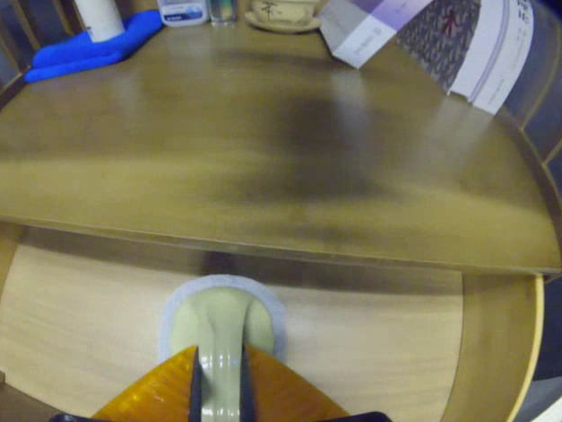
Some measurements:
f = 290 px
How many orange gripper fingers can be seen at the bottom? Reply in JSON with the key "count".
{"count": 2}
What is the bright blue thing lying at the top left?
It looks like a folded cloth.
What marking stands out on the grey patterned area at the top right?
A dark red character-like symbol
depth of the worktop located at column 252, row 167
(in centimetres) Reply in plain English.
The depth is 15.0 cm.
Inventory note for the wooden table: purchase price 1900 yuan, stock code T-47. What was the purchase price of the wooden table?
1900 yuan
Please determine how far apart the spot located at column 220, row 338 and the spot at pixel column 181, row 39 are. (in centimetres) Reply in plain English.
About 33.7 cm, straight-line.
